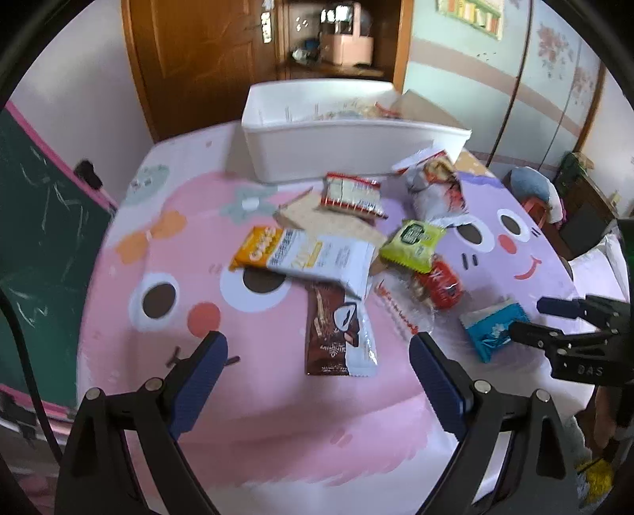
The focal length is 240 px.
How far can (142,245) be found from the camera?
9.61 inches

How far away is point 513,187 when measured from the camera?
112.7 cm

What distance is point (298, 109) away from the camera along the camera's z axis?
410mm

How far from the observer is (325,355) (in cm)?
17.4

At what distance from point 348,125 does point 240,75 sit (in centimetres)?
131.0

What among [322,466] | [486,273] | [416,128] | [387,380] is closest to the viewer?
[322,466]

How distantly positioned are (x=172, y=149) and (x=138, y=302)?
348 mm

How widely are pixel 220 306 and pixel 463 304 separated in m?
0.225

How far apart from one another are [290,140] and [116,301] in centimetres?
26.4

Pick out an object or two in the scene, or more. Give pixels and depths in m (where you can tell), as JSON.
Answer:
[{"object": "white bin", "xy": [337, 143], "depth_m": 0.256}, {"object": "green chalkboard", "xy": [36, 222]}, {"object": "brown chocolate packet", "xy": [337, 337], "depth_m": 0.176}, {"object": "wooden door", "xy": [198, 60]}]

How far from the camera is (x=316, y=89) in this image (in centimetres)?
37.8

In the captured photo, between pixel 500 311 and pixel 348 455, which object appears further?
pixel 500 311

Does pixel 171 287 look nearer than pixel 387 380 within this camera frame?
No

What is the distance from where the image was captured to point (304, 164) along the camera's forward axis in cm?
27.7

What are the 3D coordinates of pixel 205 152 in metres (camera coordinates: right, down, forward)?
(-0.193, -0.205, 0.363)

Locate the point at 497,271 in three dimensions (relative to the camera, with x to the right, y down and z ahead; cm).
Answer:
(20.9, 0.3, 22.3)

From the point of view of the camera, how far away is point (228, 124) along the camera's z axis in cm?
43.4

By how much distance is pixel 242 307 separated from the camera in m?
0.202
